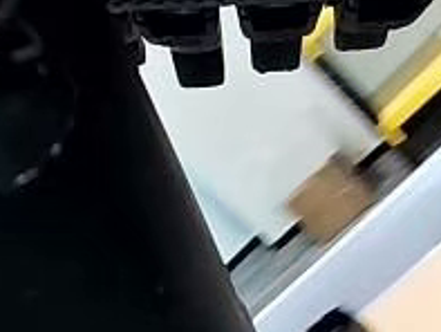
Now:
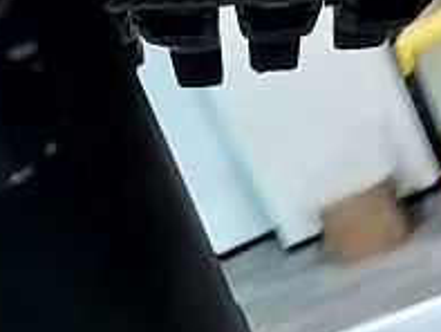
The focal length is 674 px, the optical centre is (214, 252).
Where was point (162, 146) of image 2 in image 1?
on the gripper
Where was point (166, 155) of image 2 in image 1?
on the gripper
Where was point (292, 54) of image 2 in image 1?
on the gripper
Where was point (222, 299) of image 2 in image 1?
on the gripper
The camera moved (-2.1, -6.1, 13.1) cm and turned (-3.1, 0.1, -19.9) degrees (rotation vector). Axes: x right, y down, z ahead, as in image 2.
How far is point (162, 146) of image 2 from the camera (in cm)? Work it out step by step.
Match in image 1: it moves with the camera, so can't triangulate
Estimated depth ≈ 6.4 cm
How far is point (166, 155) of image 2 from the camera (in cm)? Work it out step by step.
Match in image 1: it moves with the camera, so can't triangulate
Estimated depth ≈ 6.5 cm
